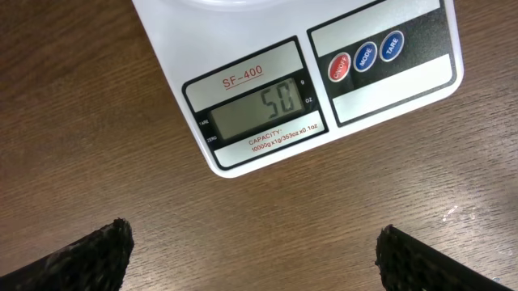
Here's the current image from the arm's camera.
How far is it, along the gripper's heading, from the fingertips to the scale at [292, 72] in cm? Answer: about 7.6 centimeters
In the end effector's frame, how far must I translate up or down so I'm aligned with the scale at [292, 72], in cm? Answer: up by 4.5 centimeters
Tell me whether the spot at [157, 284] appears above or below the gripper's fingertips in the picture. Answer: below
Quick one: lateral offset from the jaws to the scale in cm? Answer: right by 1.9 centimeters
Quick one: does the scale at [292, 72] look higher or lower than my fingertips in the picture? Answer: higher
